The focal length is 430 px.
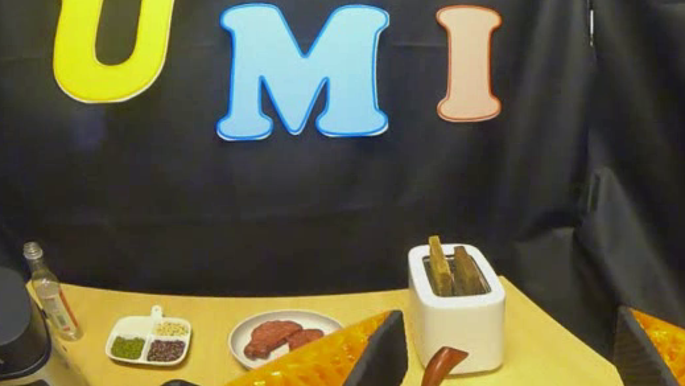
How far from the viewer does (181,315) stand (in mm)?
794

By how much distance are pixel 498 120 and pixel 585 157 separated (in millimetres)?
284

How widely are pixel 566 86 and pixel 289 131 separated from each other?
73.1 cm

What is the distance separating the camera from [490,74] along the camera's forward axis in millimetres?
969

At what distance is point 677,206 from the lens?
74.0cm

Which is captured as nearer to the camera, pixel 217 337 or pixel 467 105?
pixel 217 337

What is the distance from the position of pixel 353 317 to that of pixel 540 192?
24.50 inches

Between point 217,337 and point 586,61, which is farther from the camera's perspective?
point 586,61

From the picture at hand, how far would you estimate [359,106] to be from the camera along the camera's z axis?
915 millimetres

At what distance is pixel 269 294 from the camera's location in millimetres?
962

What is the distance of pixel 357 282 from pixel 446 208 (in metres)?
0.300

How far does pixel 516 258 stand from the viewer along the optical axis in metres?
1.054

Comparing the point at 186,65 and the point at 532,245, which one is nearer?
the point at 186,65

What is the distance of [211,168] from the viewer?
88.8cm

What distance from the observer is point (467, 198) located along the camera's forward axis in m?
1.015

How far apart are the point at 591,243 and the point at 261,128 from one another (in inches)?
34.01

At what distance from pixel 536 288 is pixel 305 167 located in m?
0.688

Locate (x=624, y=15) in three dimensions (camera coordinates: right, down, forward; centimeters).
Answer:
(71.4, -53.9, 83.7)

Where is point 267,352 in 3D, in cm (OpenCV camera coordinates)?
(-14.9, 29.6, 66.2)

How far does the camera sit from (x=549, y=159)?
1006 millimetres

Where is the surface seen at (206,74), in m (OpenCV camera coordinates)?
(-0.310, -0.262, 0.846)
